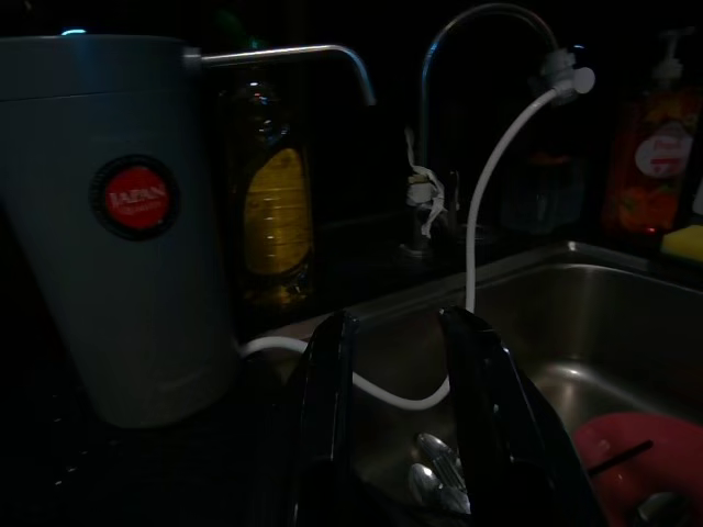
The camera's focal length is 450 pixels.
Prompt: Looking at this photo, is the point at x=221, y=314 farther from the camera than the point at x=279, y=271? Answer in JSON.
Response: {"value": false}

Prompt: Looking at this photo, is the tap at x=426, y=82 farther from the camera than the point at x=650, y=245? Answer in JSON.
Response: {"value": false}

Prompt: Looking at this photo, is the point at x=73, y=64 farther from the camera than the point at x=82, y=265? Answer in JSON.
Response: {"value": false}

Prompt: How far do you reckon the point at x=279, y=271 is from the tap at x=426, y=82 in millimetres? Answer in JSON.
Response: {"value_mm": 267}

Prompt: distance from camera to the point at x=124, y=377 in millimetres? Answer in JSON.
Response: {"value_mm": 280}

